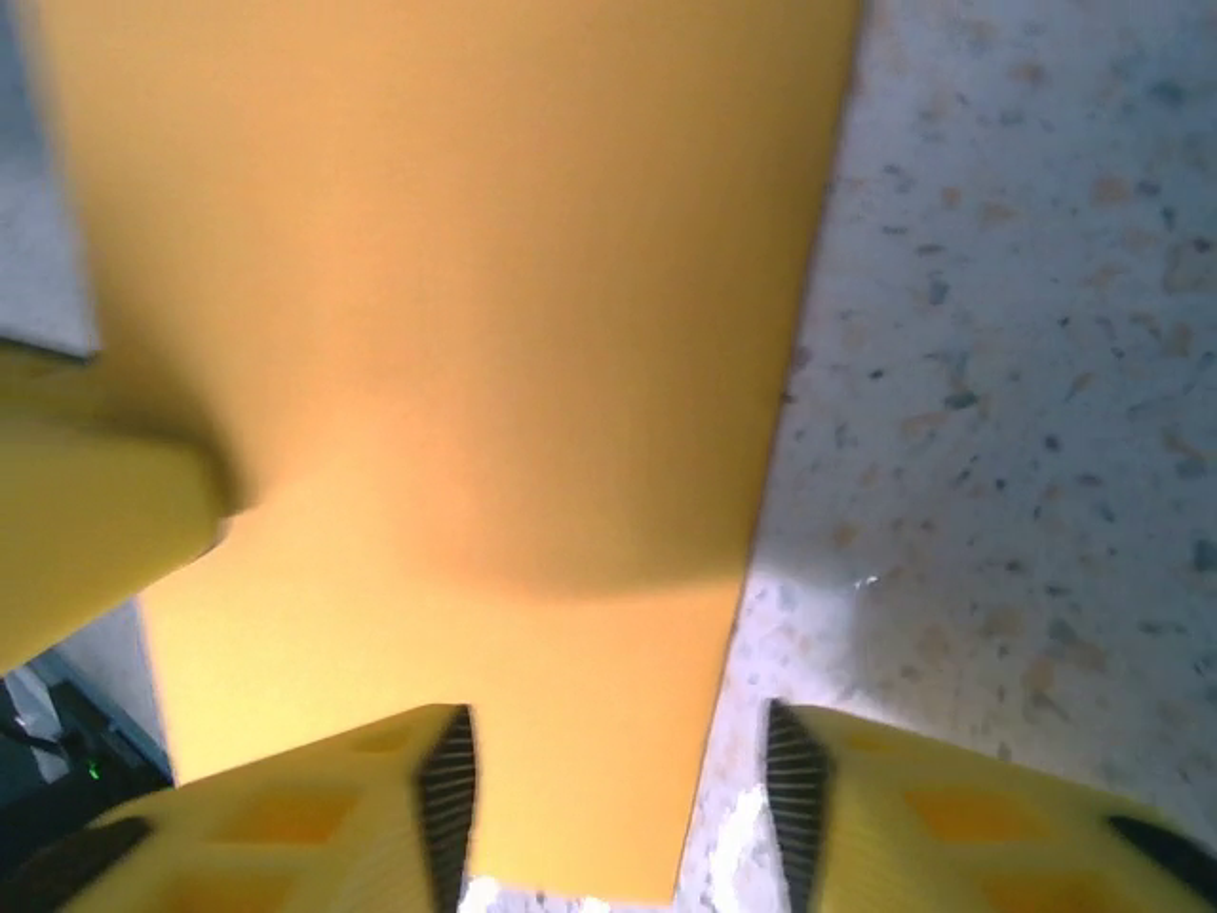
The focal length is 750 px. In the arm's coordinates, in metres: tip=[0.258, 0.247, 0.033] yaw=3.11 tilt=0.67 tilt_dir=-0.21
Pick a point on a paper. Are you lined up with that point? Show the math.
Paper: at (457, 343)
Spot straight below the gripper: (721, 650)
Offset right in the image ≈ -0.034 m
Offset up in the image ≈ 0.045 m
Image right, in the arm's axes = (cos(yaw), sin(yaw)) = (cos(3.11), sin(3.11)) = (-1.000, 0.032)
Image up, in the arm's axes = (-sin(yaw), cos(yaw)) = (-0.032, -1.000)
Move = offset right * image right + offset up * image up = -0.034 * (-1.000, 0.032) + 0.045 * (-0.032, -1.000) = (0.033, -0.046) m
New position = tip + move = (0.258, 0.247) + (0.033, -0.046) = (0.291, 0.201) m
Length of the move = sqrt(0.033^2 + (-0.046)^2) = 0.057 m
Lined up (within 0.02 m)? 0.057 >= 0.02, so no
